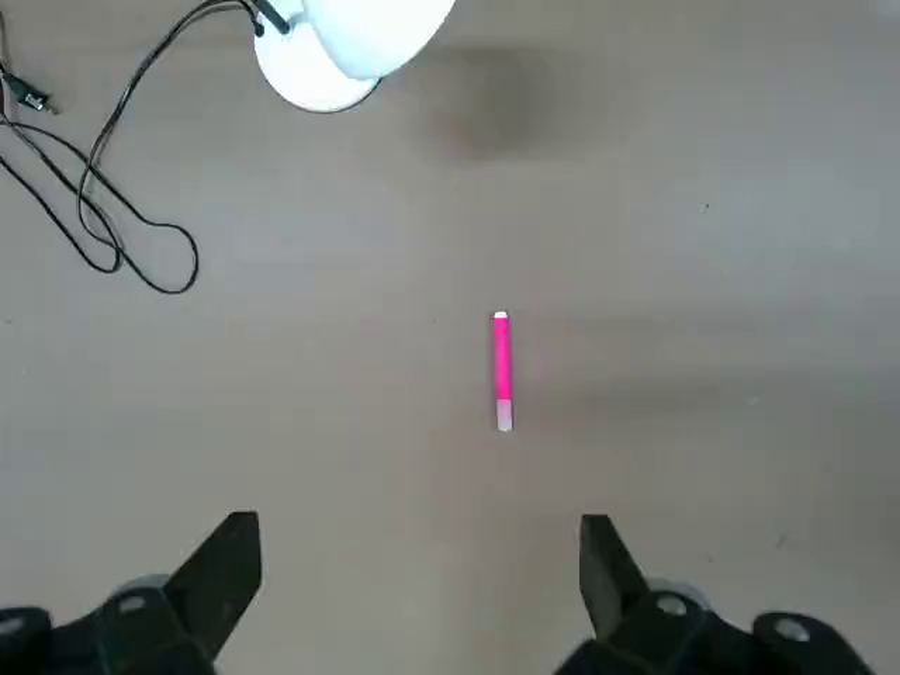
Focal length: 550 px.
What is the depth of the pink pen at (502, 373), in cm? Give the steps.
Real size ≈ 13.4 cm
Edge pixels: (500, 311), (505, 430)
Size in pixels = sqrt((505 - 500)^2 + (430 - 311)^2) = 119 px
Depth = focal length * real size / size in pixels = 550 * 13.4 / 119 = 61.9 cm
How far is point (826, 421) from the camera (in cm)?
61.4
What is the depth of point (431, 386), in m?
0.617
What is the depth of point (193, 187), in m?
0.594
